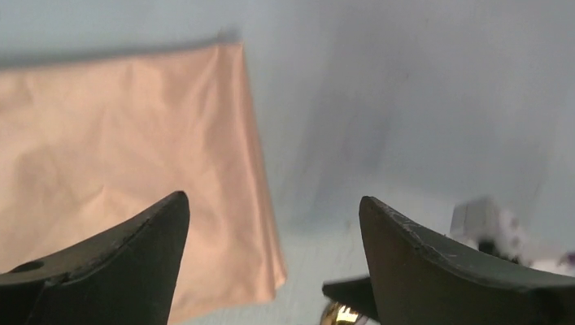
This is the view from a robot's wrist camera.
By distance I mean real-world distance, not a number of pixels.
Q: How far apart, point to point, are point 298,303 and point 32,194? Tell me briefly.
A: My estimate is 280 millimetres.
Q: Estimate the depth separation of point 189,106 relative to point 127,316. Tell me briefly.
A: By about 219 millimetres.
Q: What's the depth to point 288,191? Tell me briefly.
A: It's 364 millimetres away.
Q: Is the separation between point 211,119 and the camera under 700 millimetres?
A: yes
Q: What's the distance from my viewpoint to point 32,194? Tell me briefly.
A: I'd estimate 262 millimetres.
Q: Between point 127,316 and point 211,119, what's the distance? Tell me briefly.
A: I get 244 millimetres.
